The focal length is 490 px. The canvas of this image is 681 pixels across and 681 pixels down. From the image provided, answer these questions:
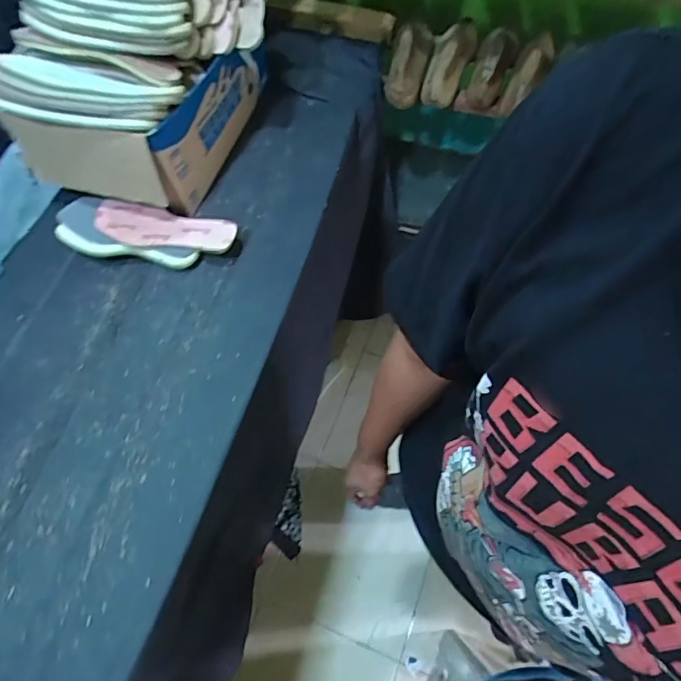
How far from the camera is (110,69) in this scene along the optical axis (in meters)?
0.712

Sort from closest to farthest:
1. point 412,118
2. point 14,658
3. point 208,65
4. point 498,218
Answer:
1. point 498,218
2. point 14,658
3. point 208,65
4. point 412,118

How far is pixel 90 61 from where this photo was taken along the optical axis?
2.345 feet

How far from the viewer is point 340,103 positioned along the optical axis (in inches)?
36.86

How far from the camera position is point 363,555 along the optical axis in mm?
1418

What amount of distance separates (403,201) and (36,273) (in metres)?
0.785

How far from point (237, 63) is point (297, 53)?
0.216m

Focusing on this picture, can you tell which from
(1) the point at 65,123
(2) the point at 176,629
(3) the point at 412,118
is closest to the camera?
(1) the point at 65,123

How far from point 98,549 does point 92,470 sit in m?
0.099

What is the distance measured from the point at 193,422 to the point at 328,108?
2.080ft

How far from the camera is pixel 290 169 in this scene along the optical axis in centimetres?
87.6

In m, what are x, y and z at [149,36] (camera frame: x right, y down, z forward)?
(-0.264, -0.419, 0.679)

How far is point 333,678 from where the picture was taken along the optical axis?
129.4 cm

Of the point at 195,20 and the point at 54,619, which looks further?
the point at 195,20

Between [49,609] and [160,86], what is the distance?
2.258ft

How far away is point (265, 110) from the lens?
0.898 m

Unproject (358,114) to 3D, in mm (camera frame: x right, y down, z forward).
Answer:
(32, -403, 880)

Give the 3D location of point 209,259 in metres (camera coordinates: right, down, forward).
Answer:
(-0.205, -0.126, 0.770)

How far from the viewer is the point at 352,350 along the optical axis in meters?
1.646

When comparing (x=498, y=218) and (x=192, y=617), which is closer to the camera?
(x=498, y=218)

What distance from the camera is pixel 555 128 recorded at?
23.5 cm

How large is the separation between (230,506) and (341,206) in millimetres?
656
